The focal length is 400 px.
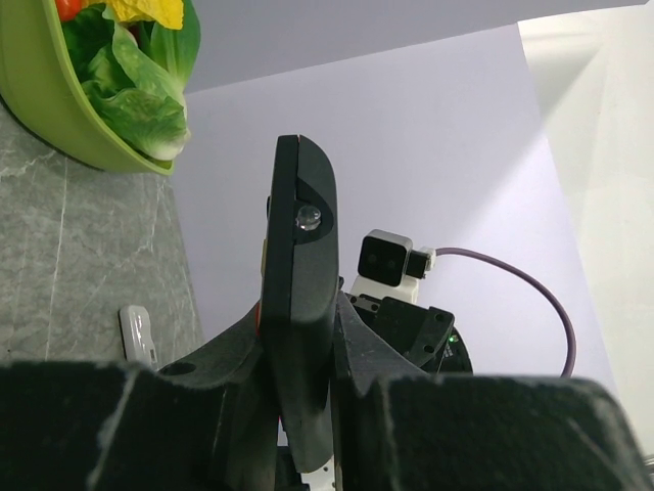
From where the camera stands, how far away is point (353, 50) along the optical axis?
0.913 metres

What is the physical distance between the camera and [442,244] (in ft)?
2.880

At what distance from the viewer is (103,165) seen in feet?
1.551

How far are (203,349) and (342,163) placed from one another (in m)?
0.839

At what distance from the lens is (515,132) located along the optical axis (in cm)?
92.5

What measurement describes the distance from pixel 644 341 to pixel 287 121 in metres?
0.972

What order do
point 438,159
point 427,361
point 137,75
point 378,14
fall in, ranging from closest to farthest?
point 427,361, point 137,75, point 378,14, point 438,159

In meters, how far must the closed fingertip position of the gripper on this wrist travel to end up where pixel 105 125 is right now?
0.334

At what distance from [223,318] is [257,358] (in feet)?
2.576

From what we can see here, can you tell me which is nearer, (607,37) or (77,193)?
(77,193)

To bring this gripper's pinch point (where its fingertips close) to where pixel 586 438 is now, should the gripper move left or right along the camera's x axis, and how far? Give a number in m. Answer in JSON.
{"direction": "right", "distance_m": 0.026}

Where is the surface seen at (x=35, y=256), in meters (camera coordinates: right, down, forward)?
(-0.261, 0.007, 0.355)

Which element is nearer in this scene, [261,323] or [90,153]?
[261,323]

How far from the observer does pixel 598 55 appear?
0.995 m

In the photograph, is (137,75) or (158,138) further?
(158,138)

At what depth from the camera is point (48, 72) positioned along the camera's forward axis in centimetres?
33.8

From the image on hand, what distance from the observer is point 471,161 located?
0.910 metres

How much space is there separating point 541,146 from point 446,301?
0.430 metres

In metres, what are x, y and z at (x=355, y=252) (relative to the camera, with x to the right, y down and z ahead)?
(0.063, 0.009, 0.864)

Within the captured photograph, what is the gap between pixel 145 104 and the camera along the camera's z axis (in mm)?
380

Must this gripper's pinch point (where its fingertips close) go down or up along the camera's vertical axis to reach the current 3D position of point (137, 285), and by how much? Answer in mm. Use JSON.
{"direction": "down", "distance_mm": 35}

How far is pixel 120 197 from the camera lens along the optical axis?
56.5 cm

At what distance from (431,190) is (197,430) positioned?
0.895 meters

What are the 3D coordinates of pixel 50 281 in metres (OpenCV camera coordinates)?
(-0.255, 0.031, 0.367)

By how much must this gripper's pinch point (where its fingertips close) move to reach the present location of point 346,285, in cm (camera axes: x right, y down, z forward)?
(5.1, 6.2, 70.2)

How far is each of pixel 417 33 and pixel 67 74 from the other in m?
0.793

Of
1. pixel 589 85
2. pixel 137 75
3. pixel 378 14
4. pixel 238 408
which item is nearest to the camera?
pixel 238 408
